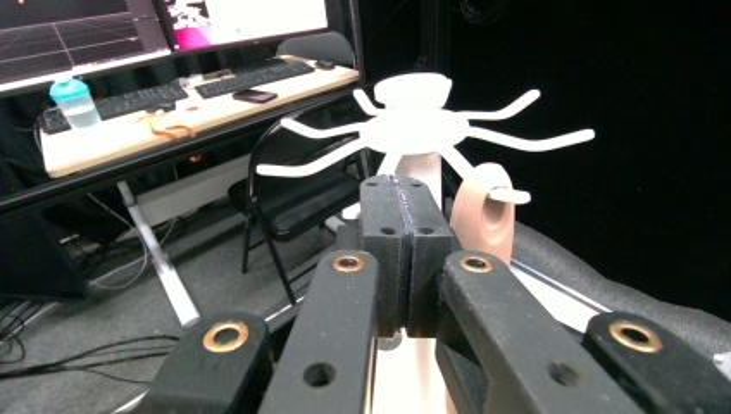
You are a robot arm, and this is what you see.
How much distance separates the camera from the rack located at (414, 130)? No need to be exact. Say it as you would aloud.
thirteen centimetres

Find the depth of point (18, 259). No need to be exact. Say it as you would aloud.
one hundred thirty-four centimetres

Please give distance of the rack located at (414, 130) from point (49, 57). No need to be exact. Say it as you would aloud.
one hundred fifty-one centimetres

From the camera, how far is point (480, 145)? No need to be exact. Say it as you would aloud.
one hundred forty-seven centimetres

